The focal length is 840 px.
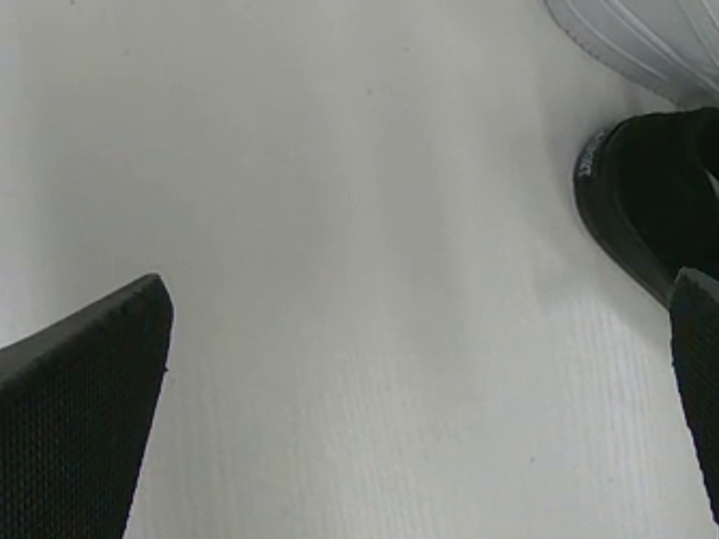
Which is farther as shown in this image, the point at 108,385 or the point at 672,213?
the point at 672,213

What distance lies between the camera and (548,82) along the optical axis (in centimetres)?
37.0

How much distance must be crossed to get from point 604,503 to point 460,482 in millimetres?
69

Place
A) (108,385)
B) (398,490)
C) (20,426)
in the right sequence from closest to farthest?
(20,426)
(108,385)
(398,490)

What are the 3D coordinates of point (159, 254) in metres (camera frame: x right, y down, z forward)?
(-0.072, -0.006, 0.314)

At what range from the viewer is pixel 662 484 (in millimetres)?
374

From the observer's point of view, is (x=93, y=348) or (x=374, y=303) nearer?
(x=93, y=348)

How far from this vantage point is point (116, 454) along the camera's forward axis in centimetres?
13.0

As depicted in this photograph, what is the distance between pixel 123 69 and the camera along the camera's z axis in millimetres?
313

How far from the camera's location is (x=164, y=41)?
1.045 ft

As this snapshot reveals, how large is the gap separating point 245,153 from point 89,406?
0.711ft

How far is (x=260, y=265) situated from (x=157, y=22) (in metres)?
0.100

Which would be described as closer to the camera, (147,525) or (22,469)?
(22,469)

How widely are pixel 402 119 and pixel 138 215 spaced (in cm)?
11.3

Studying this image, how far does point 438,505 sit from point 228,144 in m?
0.164

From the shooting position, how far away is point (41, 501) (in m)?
0.106

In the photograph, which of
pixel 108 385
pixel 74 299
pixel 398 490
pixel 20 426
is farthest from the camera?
pixel 398 490

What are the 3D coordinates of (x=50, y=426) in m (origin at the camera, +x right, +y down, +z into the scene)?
(-0.038, 0.019, 0.108)

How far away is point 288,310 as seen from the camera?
0.328m

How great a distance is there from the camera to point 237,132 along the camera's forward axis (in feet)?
1.067

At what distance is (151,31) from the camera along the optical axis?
1.041 ft

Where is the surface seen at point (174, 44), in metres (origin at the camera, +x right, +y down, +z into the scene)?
(-0.070, -0.086, 0.320)
